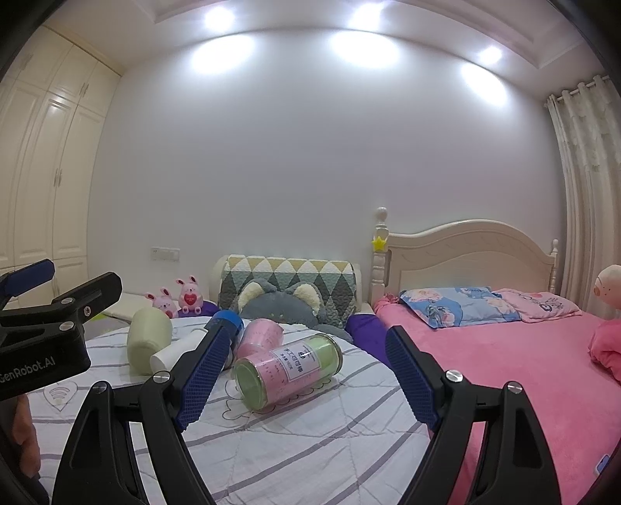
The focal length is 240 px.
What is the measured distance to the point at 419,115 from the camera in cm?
114.2

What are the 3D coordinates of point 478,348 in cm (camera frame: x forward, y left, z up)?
(65.2, -61.4, -29.1)

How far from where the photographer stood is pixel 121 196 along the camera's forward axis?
130.4cm

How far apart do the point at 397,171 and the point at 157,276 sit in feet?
5.305

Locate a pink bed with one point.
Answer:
(524, 369)

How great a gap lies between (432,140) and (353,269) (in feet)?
3.099

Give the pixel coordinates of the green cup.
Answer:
(150, 342)

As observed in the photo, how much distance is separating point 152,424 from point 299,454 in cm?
18.3

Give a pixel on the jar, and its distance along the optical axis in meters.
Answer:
(287, 369), 0.251 meters

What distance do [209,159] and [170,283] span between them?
808 mm

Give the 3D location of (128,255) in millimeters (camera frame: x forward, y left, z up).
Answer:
(1364, 1257, 73)

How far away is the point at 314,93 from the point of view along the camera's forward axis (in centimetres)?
115.5

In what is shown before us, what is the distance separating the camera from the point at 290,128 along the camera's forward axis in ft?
3.922

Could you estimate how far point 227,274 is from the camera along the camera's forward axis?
45.42 inches

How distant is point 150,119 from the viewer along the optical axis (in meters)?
1.209

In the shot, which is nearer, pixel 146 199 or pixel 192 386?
pixel 192 386

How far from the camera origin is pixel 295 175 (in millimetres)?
1237

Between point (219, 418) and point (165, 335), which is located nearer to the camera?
point (219, 418)

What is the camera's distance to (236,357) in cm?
32.5

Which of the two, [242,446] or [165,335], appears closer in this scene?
[242,446]
